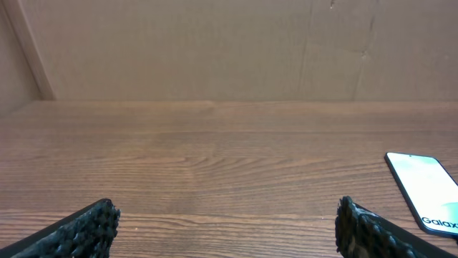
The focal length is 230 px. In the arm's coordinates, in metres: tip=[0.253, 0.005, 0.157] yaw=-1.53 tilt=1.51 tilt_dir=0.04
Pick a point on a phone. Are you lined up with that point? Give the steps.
Phone: at (428, 186)
Where the gripper would land, going straight down: below the picture
Error right in the picture ≈ 0.282 m
Error up in the picture ≈ 0.177 m
Picture right, in the arm's axes = (cos(yaw), sin(yaw)) = (cos(-1.53), sin(-1.53)) = (0.041, -0.999)
Picture up, in the arm's axes = (-sin(yaw), cos(yaw)) = (0.999, 0.041)
Move = error right × picture right + error up × picture up = 0.282 × (0.041, -0.999) + 0.177 × (0.999, 0.041) = (0.188, -0.274) m
Goal = tip + move = (0.253, 0.005) + (0.188, -0.274) = (0.441, -0.269) m
Length of the move = √(0.188² + (-0.274)²) = 0.332 m
Lined up (within 0.02 m)? 0.332 ≥ 0.02, so no
